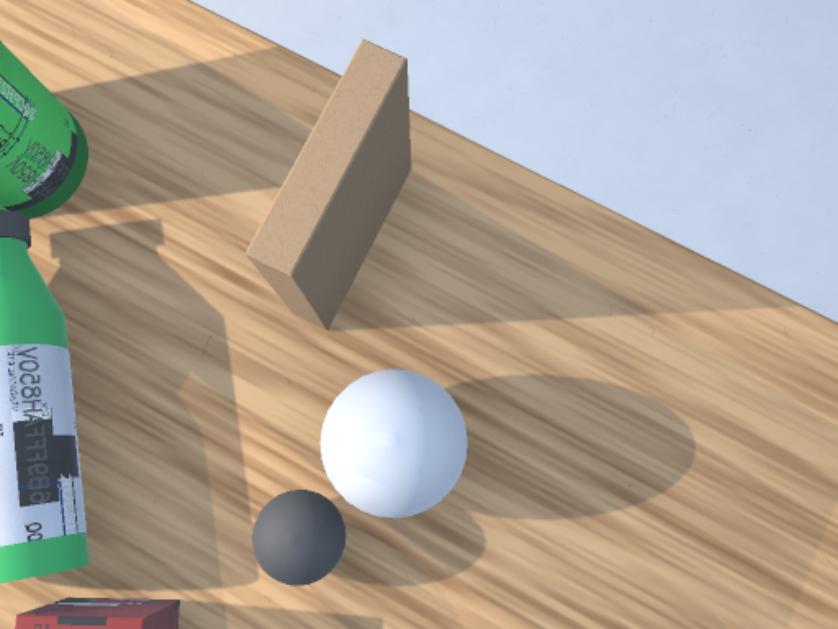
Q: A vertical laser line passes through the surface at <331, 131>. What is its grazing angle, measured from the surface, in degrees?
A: Approx. 90 deg.
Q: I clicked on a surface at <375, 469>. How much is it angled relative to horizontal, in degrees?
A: Approx. 25 deg.
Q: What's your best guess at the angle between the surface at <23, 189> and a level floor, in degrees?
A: Approx. 90 deg.
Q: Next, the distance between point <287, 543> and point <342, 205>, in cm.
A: Approx. 14.9 centimetres.
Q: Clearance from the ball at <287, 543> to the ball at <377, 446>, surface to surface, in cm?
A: Approx. 0.8 centimetres.
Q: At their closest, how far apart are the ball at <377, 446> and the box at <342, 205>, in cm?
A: Approx. 3.4 centimetres.
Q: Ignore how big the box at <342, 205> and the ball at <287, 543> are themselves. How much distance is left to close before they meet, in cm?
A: Approx. 7.9 centimetres.
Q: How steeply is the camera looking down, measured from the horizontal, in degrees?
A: Approx. 79 deg.
